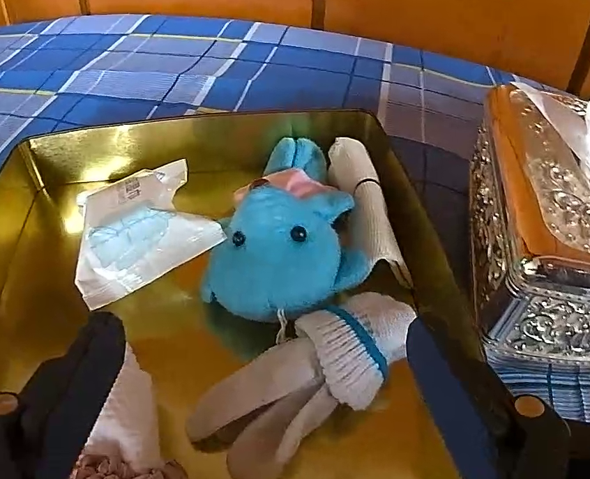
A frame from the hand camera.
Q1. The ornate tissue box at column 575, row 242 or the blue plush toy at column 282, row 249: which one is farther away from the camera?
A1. the blue plush toy

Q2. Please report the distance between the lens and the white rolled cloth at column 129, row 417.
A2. ~0.165 meters

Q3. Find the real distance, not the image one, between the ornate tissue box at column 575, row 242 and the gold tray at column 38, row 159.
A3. ~0.355 meters

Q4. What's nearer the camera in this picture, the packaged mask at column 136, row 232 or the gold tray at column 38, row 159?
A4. the packaged mask

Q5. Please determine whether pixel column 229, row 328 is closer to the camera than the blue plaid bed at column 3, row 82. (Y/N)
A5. Y

